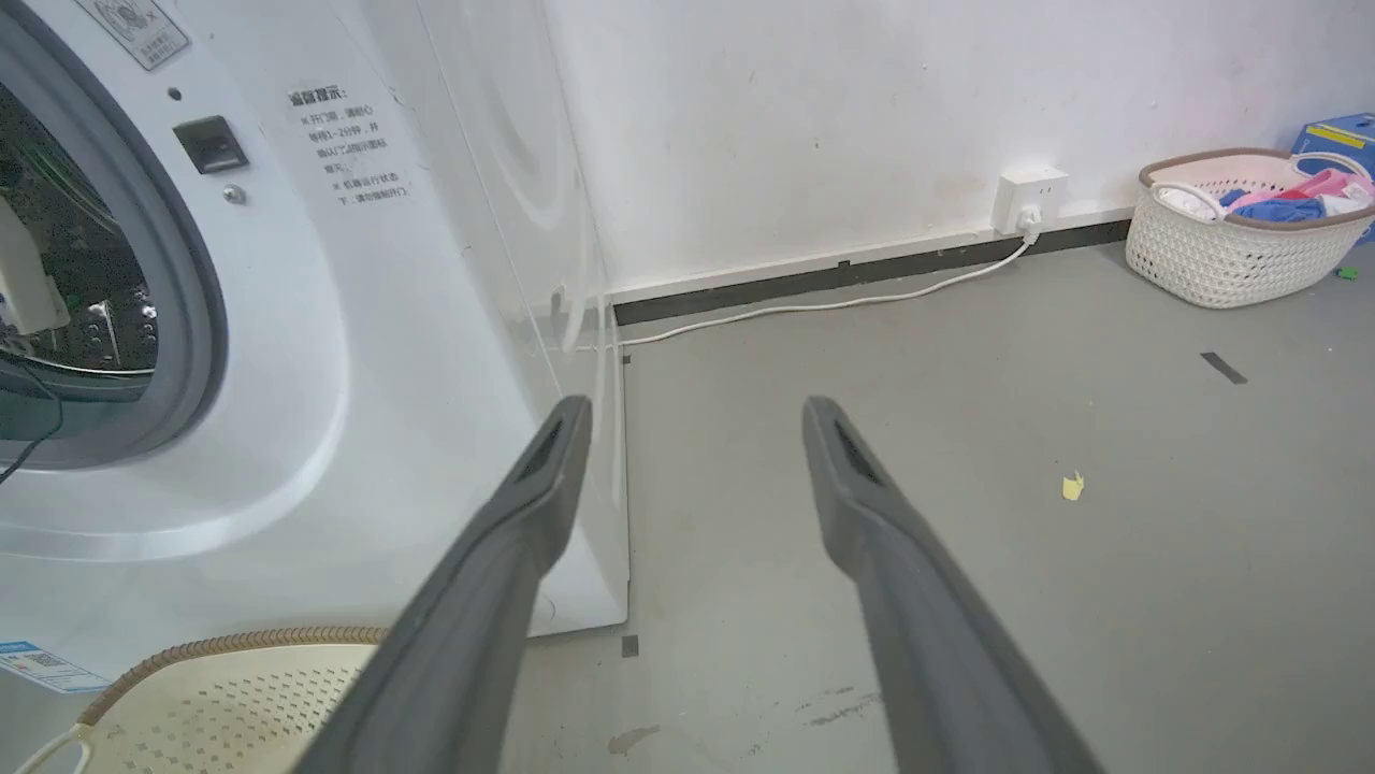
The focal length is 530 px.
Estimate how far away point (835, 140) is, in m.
0.752
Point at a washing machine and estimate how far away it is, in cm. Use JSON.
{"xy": [307, 320], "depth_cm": 28.0}
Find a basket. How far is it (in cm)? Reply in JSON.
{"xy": [1225, 259], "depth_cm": 69.7}
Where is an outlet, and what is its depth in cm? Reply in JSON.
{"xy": [1028, 186], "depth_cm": 80.7}
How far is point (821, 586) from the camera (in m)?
0.535
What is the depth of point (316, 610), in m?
0.426
